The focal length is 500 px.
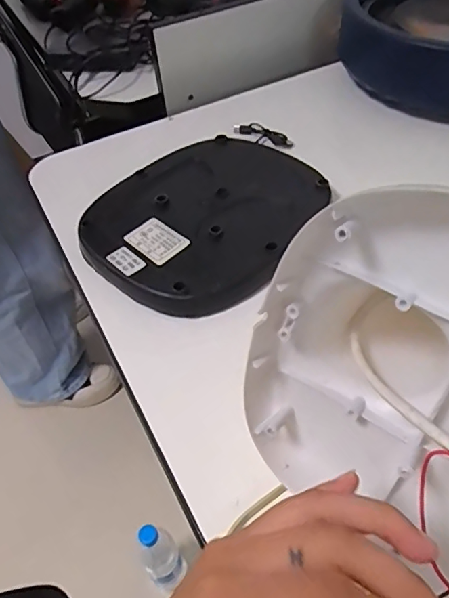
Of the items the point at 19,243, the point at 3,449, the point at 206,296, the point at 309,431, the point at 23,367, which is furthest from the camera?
the point at 3,449

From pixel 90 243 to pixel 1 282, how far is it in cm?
53.5

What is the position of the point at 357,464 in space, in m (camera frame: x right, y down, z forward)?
(0.074, 0.091, 0.284)

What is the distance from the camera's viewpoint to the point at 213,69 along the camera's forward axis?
0.645 metres

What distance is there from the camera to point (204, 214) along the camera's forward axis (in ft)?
1.470

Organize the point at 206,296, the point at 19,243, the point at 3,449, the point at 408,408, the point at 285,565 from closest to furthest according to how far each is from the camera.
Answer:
the point at 285,565 → the point at 408,408 → the point at 206,296 → the point at 19,243 → the point at 3,449

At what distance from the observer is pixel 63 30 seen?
76.0 centimetres

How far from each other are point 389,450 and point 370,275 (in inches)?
3.89

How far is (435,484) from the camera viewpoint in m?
0.261

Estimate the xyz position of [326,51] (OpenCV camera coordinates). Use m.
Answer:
(0.150, -0.364, 0.722)

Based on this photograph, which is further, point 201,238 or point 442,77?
point 442,77

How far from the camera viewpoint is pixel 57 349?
105.3 centimetres

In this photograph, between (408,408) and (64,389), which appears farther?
(64,389)

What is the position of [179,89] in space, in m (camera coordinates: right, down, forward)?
(-0.058, -0.270, 0.634)

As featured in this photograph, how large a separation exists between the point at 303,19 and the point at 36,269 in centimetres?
60.5

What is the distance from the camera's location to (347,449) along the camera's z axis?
0.939 feet

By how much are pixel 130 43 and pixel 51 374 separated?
71.4 centimetres

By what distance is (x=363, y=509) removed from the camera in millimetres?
204

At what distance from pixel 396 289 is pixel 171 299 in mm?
188

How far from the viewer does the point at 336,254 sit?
0.245 m

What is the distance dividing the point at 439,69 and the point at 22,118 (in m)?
0.933

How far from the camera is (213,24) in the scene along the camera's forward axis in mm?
598

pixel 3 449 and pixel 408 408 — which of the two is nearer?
pixel 408 408
